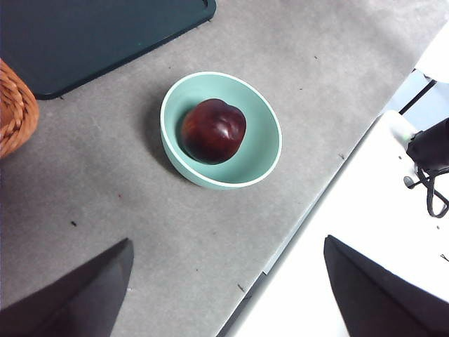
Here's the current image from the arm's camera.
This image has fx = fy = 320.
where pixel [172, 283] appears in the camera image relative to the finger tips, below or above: below
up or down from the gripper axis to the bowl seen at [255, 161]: down
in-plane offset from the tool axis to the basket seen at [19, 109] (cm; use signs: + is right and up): (-15, 3)
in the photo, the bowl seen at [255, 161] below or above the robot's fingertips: above
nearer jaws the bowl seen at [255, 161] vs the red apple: red apple
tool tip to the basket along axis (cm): 12
